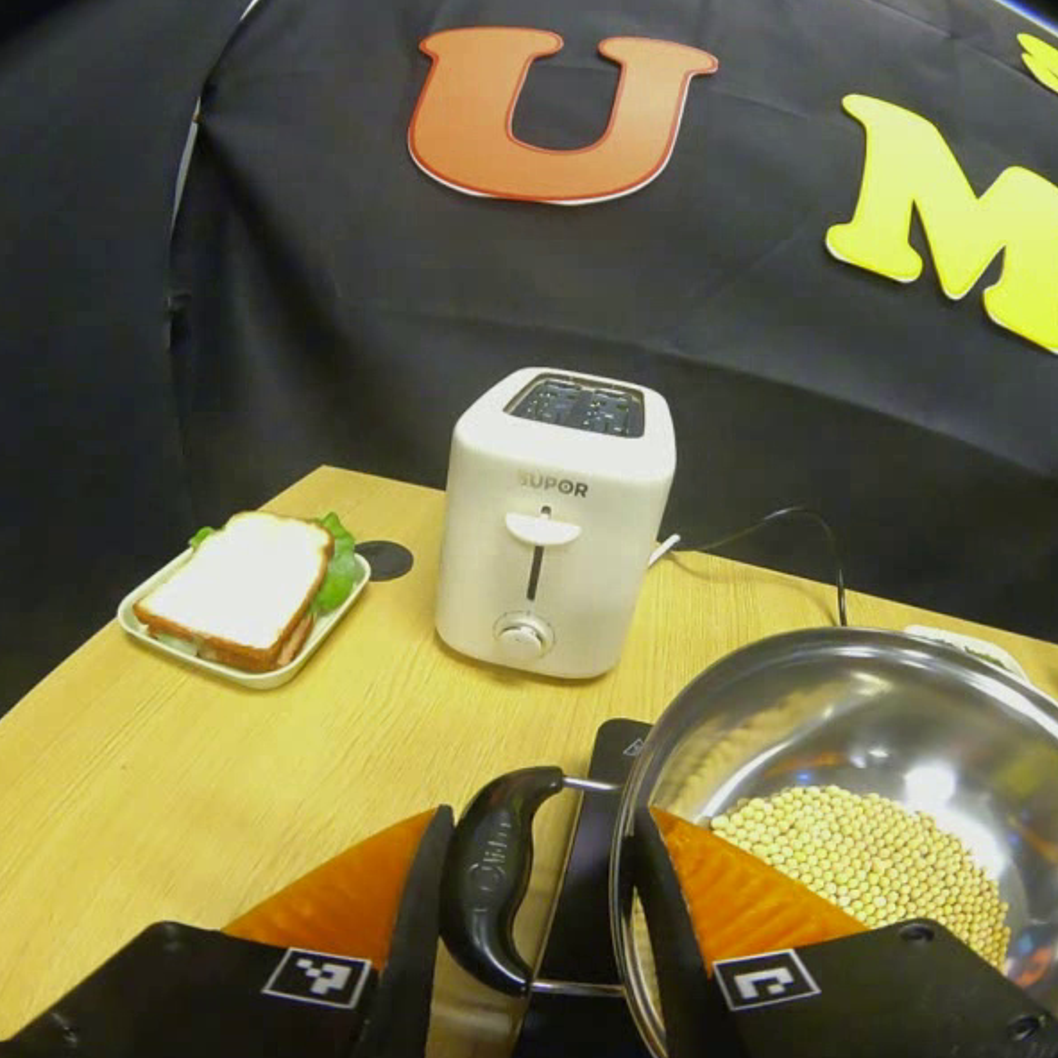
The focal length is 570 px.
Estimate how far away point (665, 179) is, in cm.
40.9
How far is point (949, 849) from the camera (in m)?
0.184
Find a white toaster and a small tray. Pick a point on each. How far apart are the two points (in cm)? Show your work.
White toaster: pixel (559, 477), depth ≈ 26.1 cm
Small tray: pixel (170, 647), depth ≈ 26.4 cm
Difference in the image plane ≈ 23.8 cm
Depth difference = 26.4 - 26.1 = 0.3 cm
Straight-line distance = √(difference in the image plane² + depth difference²) = √(23.8² + 0.3²) = 23.8 cm
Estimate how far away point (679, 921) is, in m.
0.086
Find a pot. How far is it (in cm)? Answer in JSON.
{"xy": [861, 709], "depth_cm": 21.6}
